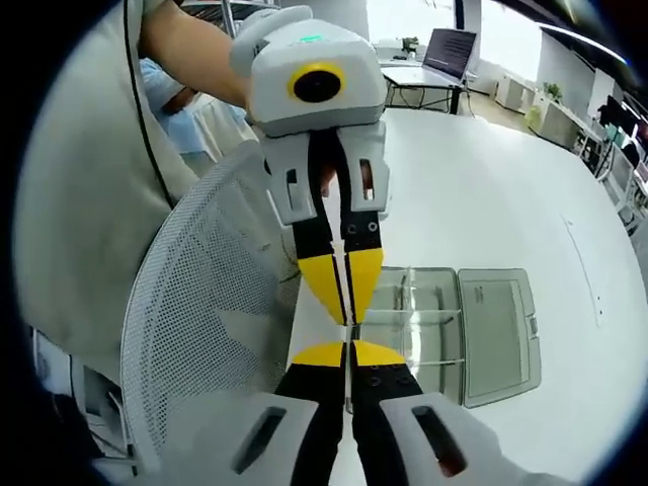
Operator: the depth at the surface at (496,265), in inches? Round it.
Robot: Roughly 11 in
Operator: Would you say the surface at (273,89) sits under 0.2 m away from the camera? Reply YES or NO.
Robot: YES
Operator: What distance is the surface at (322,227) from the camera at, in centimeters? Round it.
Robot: Roughly 12 cm
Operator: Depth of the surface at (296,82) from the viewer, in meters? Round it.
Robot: Roughly 0.08 m
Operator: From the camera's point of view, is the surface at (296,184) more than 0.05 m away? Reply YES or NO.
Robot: YES
